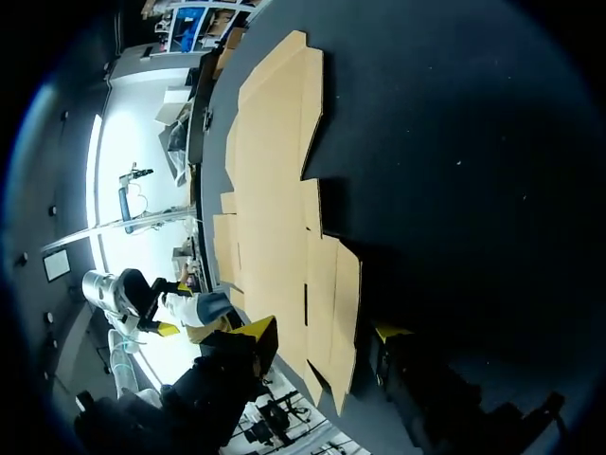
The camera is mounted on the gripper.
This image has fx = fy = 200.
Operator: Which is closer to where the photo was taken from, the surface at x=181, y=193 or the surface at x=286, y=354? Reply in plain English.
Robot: Closer: the surface at x=286, y=354
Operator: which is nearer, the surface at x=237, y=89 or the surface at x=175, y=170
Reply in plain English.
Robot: The surface at x=237, y=89 is nearer.
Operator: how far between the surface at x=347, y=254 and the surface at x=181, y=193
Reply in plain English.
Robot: 323.8 cm
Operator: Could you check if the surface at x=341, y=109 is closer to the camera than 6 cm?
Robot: No.
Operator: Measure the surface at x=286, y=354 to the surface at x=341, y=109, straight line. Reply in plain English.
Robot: Roughly 27.3 cm in a straight line.
